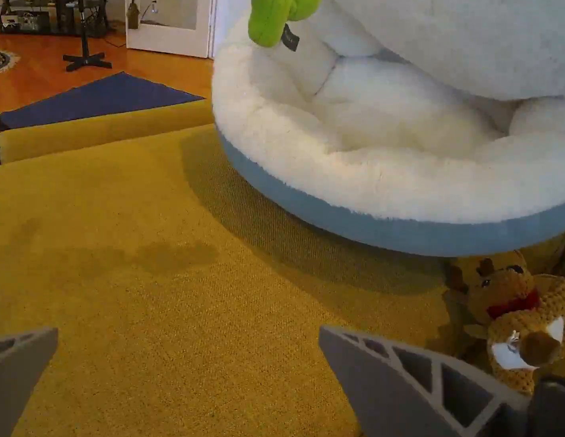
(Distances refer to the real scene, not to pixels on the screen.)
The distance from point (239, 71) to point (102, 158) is two hundred thirty-seven millimetres.
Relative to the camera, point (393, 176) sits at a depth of three hundred seventy-one millimetres.
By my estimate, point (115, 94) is two thousand four hundred nine millimetres from the camera.
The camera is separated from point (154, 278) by three hundred sixty-six millimetres.
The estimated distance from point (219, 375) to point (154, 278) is one hundred nineteen millimetres.
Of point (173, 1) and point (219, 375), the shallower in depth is point (219, 375).
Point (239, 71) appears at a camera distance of five hundred twenty-eight millimetres.
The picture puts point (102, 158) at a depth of five hundred thirty-eight millimetres.
